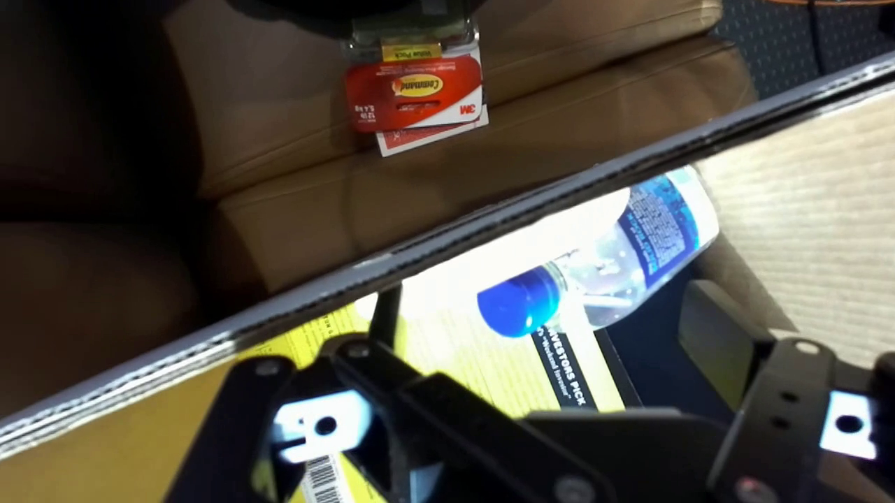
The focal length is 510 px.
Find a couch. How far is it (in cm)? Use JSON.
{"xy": [531, 161], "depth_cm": 41.4}
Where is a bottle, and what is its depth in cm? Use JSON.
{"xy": [615, 272], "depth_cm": 22.3}
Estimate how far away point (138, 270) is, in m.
0.314
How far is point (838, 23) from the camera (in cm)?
100.2
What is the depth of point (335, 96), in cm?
38.1
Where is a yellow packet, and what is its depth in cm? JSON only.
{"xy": [454, 356], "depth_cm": 30.7}
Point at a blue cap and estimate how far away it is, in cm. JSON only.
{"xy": [521, 301], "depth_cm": 19.9}
